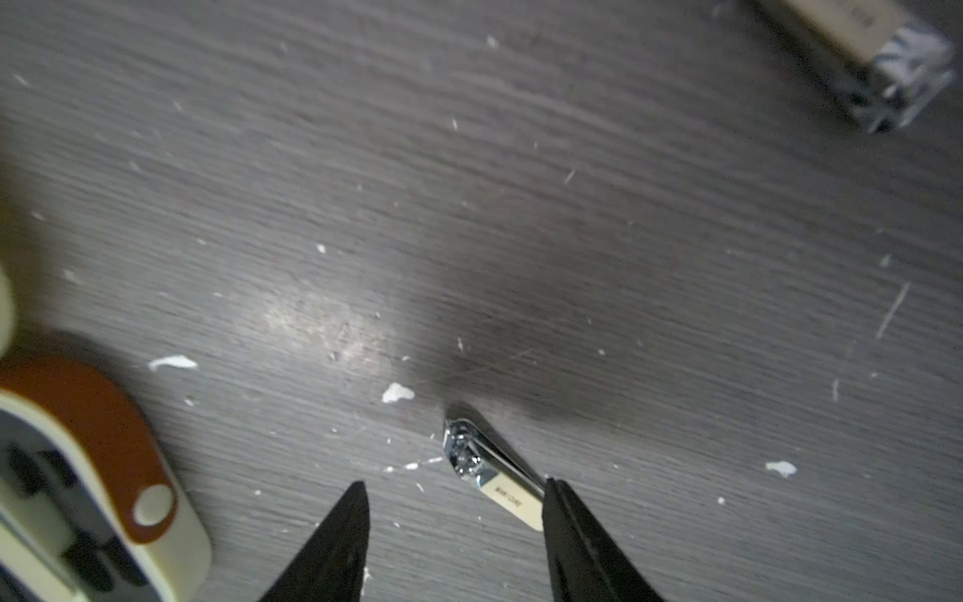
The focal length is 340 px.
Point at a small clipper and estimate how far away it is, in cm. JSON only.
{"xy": [483, 465], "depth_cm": 11.6}
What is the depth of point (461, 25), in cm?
8.3
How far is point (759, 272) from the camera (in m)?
0.10
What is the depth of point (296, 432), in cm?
12.0
